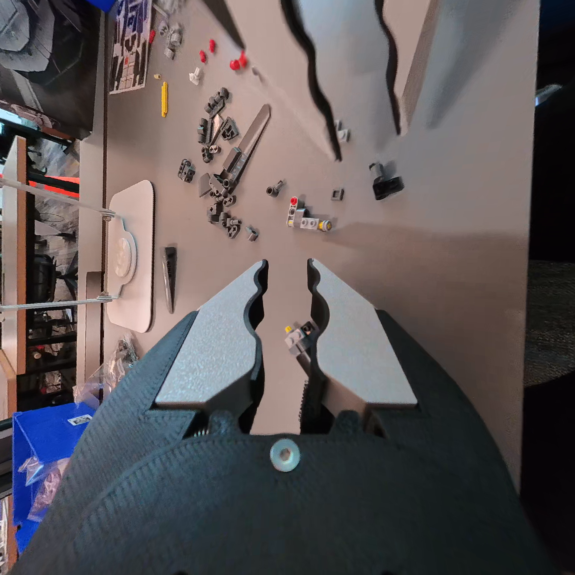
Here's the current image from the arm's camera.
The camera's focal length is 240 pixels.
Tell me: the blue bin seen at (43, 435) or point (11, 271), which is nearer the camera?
The blue bin seen at (43, 435).
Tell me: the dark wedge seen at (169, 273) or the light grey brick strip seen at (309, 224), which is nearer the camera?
The light grey brick strip.
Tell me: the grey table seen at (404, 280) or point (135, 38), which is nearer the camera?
The grey table seen at (404, 280).
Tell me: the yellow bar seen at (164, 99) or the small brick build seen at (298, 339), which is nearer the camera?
The small brick build.
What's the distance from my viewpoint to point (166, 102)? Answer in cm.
32.0 centimeters.
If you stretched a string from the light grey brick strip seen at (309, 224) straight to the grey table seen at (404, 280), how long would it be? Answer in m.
0.076 meters.
